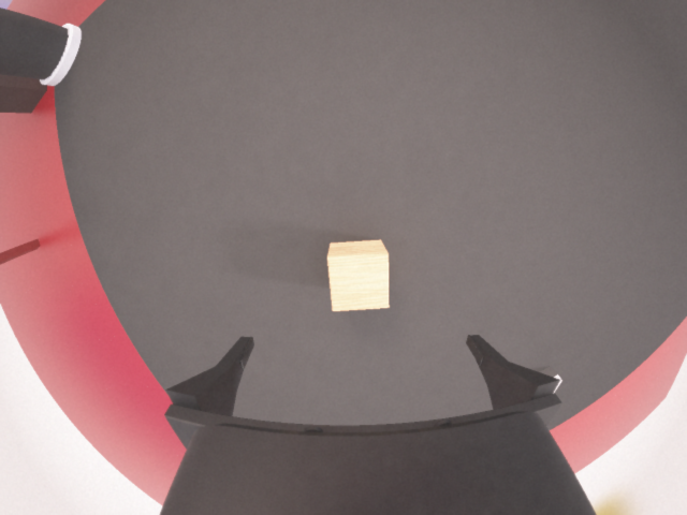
- depth reading for the block at (359, 275): 0.190 m
- nearer of pixel (187, 218) and pixel (323, 69): pixel (323, 69)
- nearer the camera, pixel (306, 486) or pixel (380, 103): pixel (306, 486)
